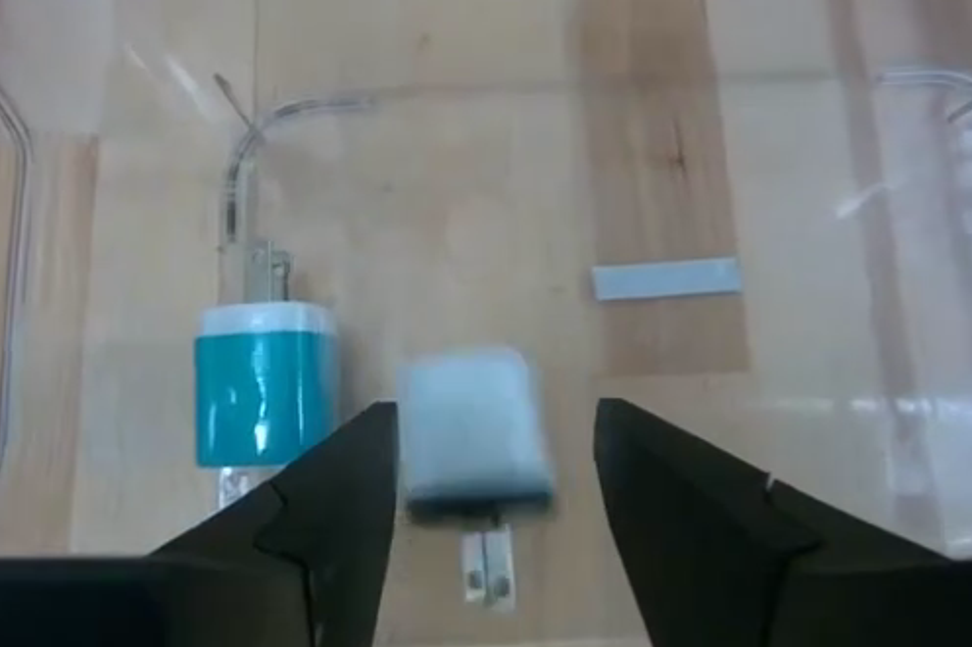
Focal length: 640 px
If we only count the gripper's forward direction, how far is the white charger block from the fingertips? [meters] 0.016
need to line up on the white charger block, how much each way
[meters] 0.004 left, 0.018 down
